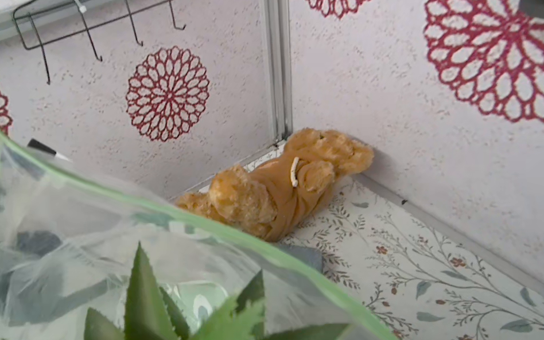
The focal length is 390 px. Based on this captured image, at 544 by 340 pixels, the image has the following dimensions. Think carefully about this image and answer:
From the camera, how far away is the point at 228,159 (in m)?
0.86

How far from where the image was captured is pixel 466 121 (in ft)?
1.91

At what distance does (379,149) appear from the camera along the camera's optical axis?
723mm

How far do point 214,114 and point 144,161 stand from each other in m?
0.17

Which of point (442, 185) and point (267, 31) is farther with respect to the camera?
point (267, 31)

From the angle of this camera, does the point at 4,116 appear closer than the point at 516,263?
Yes

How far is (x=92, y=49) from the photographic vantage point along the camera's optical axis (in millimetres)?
565

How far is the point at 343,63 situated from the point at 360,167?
178 mm

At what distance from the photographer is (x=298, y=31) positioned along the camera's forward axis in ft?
2.48

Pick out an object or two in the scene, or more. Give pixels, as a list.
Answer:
- pineapple (149, 305)
- zip-top bag (63, 239)

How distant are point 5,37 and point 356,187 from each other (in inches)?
23.69

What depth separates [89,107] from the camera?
60.2 centimetres

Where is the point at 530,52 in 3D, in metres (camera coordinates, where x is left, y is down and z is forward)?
(-0.273, -0.121, 0.490)

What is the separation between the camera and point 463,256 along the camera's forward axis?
607mm

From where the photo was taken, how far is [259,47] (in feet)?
2.56

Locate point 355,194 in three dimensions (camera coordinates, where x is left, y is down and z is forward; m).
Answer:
(-0.134, 0.038, 0.712)

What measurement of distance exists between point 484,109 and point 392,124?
5.59 inches

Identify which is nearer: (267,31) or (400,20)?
(400,20)
